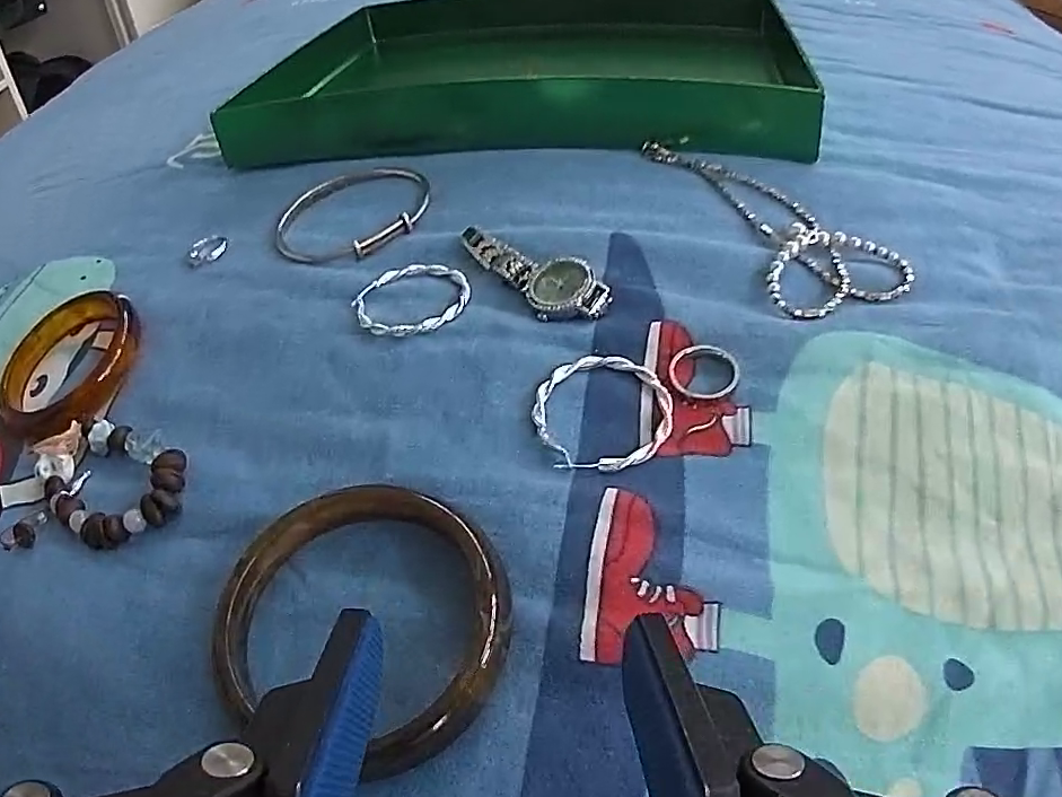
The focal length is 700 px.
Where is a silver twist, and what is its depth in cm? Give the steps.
Pixel: (413, 270)
Edges: (357, 318), (468, 283)
Size in the image = sqrt((468 - 357)^2 + (318 - 283)^2) = 116 px
Physical size ≈ 4.0 cm
Distance = focal length * physical size / size in the image = 700 * 4.0 / 116 = 24.1 cm
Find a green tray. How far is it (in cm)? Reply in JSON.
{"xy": [514, 51], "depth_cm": 40.3}
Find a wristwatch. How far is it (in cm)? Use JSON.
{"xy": [563, 286], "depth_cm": 22.2}
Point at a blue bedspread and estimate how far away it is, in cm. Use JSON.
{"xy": [1046, 525], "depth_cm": 14.7}
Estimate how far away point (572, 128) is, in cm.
28.3
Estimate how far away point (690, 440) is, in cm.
18.4
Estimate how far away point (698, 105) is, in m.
0.261
